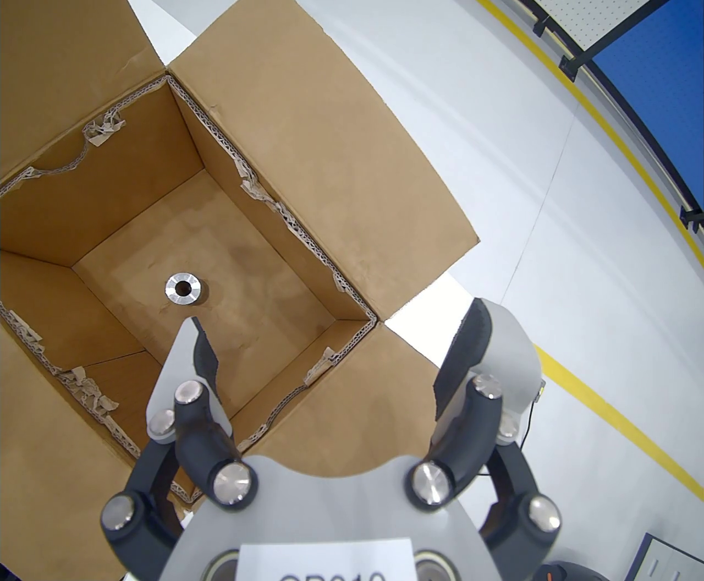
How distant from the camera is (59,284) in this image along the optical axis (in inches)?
11.49

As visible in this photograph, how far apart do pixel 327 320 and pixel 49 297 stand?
0.313 m

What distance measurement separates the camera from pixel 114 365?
0.901 feet

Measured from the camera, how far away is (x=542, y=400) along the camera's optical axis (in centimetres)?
119.3

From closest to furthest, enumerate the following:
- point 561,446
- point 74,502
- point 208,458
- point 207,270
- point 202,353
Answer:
point 208,458 < point 202,353 < point 74,502 < point 207,270 < point 561,446

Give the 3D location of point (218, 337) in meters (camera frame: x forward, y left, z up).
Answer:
(0.368, 0.164, -0.060)

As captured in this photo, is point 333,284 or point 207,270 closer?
point 333,284

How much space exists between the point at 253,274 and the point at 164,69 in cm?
24.0

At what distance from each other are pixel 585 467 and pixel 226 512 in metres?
1.953

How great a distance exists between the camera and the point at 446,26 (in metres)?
1.244

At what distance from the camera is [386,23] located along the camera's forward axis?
1.158 m

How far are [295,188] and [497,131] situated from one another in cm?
151.1

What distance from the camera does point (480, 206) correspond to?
46.65 inches

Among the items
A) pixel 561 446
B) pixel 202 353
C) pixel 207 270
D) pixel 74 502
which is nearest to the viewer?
pixel 202 353

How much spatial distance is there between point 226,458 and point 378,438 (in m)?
0.202

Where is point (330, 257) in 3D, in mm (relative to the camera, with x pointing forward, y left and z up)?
(247, 8, 33)

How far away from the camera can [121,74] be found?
20.3 centimetres

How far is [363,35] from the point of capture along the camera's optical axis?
112.2cm

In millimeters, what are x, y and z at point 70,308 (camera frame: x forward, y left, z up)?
(279, 288, -14)

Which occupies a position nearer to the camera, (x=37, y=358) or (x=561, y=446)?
(x=37, y=358)

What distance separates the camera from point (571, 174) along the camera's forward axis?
1358 millimetres

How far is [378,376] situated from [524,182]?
1.508m
